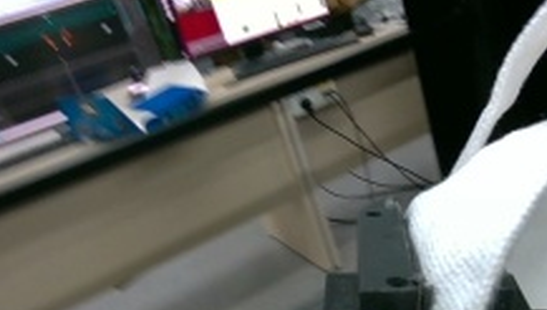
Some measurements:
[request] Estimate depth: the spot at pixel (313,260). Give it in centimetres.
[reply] About 213.0 centimetres from the camera.
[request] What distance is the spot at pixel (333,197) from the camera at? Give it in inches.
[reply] It's 98.3 inches away.
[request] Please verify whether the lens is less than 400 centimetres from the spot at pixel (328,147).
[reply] yep
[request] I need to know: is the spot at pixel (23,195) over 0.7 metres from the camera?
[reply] yep
